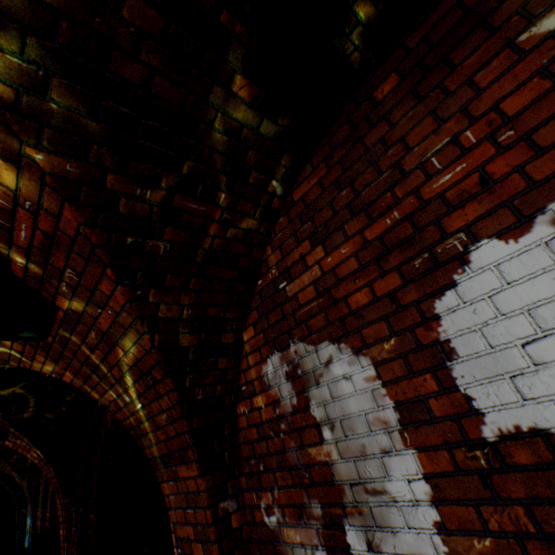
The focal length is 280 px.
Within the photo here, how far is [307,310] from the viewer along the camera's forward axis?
168 centimetres

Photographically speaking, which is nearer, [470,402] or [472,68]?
[470,402]

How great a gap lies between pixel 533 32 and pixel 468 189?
59 centimetres

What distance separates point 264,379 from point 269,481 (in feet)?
2.02

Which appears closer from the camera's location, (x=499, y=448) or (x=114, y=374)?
(x=499, y=448)

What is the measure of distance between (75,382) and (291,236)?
7.73 feet

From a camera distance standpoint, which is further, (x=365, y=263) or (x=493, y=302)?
(x=365, y=263)

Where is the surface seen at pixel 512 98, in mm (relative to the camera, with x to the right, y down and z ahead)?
(896, -682, 1057)

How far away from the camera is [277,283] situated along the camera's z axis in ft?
6.21

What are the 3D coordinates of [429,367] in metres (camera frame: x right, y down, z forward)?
(0.64, 0.38, 1.17)

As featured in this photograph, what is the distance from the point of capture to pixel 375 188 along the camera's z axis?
4.71 ft

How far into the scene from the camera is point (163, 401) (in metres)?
1.87

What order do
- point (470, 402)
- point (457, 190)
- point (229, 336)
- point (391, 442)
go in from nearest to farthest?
1. point (470, 402)
2. point (457, 190)
3. point (391, 442)
4. point (229, 336)

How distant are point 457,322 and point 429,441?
0.50m

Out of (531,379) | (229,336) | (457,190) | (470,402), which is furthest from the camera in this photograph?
(229,336)

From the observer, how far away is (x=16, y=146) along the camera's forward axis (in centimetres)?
109

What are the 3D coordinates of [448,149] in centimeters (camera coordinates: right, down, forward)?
(74, -55, 120)

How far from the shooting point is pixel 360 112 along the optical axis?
1553 mm

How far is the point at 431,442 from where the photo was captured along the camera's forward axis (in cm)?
113

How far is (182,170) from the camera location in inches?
57.2

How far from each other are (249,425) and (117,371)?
1036 mm

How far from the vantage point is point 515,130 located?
1040 mm

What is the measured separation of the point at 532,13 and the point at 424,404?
5.14ft
